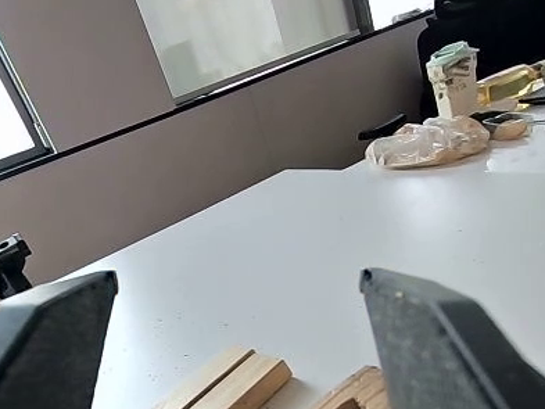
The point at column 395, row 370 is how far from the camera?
Around 8.4 cm.
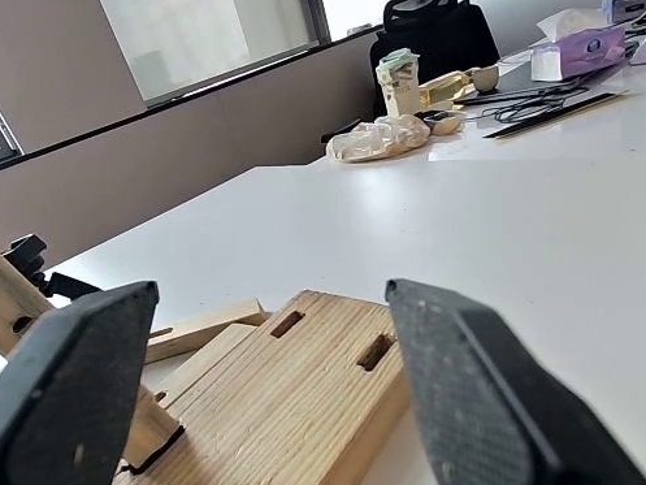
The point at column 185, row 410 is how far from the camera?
Around 23.8 cm.
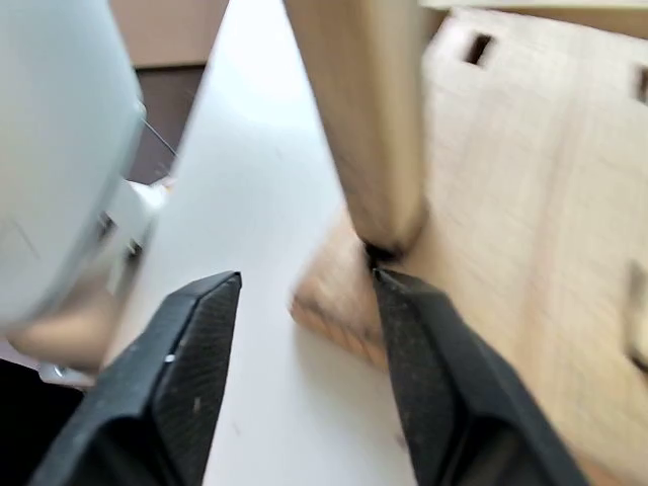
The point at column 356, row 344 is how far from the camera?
Around 11.5 cm.
